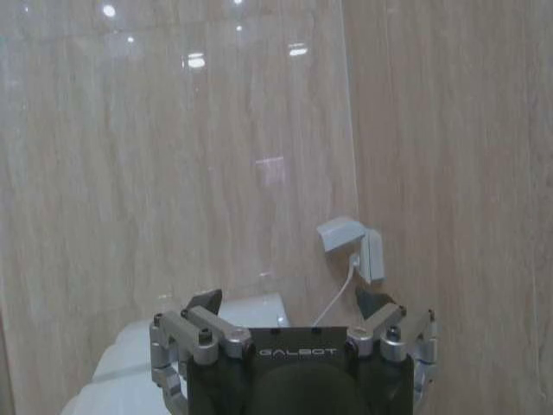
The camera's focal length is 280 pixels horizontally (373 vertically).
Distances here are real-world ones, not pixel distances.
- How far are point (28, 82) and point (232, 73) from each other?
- ~56.4 centimeters
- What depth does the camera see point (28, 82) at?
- ~77.8 centimeters
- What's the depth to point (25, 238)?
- ~77.6 centimeters
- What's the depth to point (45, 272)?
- ~78.0 centimeters
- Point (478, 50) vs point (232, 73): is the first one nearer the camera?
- Yes
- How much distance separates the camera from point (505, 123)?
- ~33.6 centimeters
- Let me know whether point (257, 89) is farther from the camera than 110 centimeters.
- No
